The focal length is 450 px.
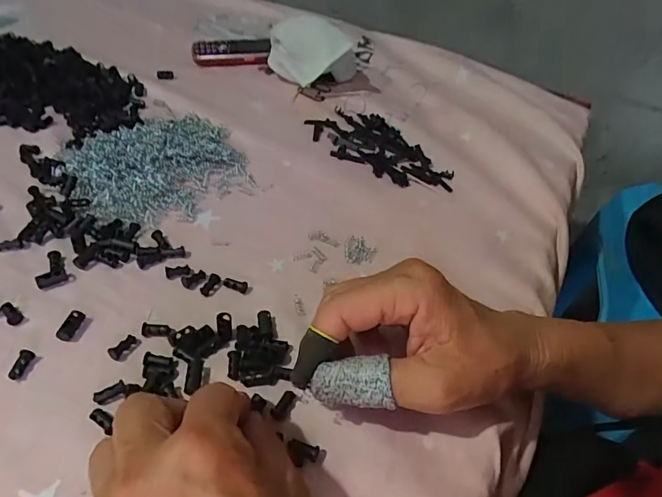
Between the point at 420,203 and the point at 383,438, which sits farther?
the point at 420,203

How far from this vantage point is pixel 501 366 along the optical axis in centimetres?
23.1

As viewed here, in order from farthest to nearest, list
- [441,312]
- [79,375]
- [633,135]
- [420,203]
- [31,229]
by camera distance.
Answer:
[633,135] → [420,203] → [31,229] → [79,375] → [441,312]

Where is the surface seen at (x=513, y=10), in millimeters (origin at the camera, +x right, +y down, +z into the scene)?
(327, -426, 812)

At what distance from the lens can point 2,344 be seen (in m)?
0.275

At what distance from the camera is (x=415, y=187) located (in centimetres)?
42.0

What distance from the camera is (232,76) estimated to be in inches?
22.29

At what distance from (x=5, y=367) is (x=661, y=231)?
618mm

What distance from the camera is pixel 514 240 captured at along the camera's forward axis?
1.239ft

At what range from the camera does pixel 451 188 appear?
43.0cm

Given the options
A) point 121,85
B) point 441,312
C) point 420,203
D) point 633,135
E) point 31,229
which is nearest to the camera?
point 441,312

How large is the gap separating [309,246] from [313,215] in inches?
1.36

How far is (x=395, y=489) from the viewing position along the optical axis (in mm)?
228

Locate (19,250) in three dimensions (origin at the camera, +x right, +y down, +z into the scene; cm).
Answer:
(-22.6, 0.1, 32.9)

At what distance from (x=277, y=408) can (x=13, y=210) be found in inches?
10.62

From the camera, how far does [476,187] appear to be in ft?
1.409

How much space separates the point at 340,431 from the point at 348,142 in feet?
0.990

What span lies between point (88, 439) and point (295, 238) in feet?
0.629

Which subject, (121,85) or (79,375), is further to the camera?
(121,85)

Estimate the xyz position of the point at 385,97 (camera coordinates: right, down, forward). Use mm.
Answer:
(68, -189, 569)

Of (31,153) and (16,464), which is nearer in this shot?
(16,464)

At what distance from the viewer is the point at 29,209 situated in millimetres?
356

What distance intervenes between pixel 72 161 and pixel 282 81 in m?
0.257
